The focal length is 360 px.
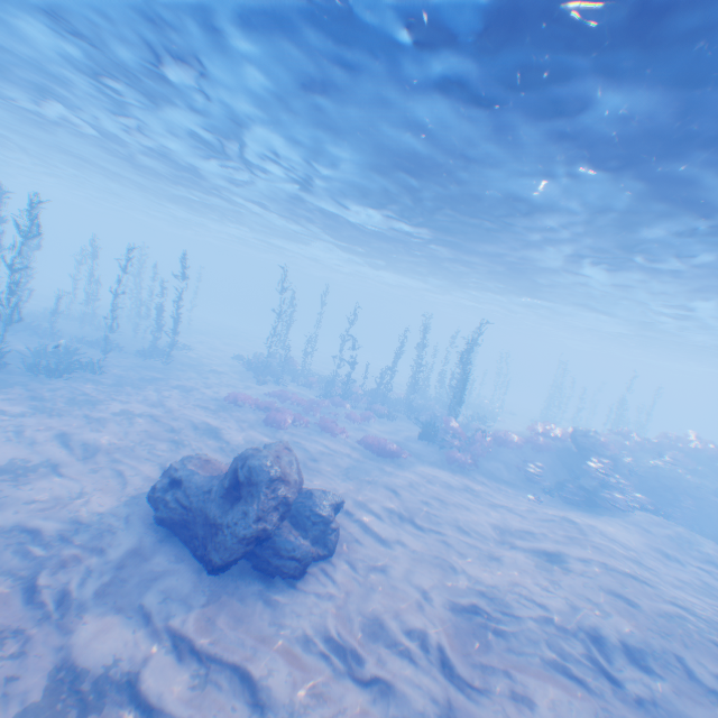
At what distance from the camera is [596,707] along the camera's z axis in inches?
267

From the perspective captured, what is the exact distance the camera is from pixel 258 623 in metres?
7.33

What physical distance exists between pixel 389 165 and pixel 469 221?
6.03 m

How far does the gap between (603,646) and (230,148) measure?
22293 millimetres

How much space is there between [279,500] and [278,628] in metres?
2.70

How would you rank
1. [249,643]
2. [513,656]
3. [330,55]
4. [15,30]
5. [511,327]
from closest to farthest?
[249,643] < [513,656] < [330,55] < [15,30] < [511,327]

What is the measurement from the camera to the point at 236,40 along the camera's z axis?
9477 millimetres

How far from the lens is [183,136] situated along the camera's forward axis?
682 inches

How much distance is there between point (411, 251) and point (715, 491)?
24560 mm

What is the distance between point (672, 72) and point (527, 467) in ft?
57.7

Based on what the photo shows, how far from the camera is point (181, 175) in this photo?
81.3ft

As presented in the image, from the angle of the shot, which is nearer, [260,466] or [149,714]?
[149,714]

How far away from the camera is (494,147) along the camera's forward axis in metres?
11.2

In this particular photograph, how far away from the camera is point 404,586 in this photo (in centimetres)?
940

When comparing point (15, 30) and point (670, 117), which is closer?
point (670, 117)

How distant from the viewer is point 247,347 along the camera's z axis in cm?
4025

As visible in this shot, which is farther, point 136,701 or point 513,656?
point 513,656

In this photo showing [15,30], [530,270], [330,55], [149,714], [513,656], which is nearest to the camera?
[149,714]

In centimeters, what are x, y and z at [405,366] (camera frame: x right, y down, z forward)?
(848, 133, 6538)

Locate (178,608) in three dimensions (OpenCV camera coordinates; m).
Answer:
(-3.62, 5.02, 7.23)

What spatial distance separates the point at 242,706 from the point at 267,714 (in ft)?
1.37

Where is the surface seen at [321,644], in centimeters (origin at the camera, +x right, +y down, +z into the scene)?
(-75, 570, 717)

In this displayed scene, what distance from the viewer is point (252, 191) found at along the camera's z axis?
23.8 m
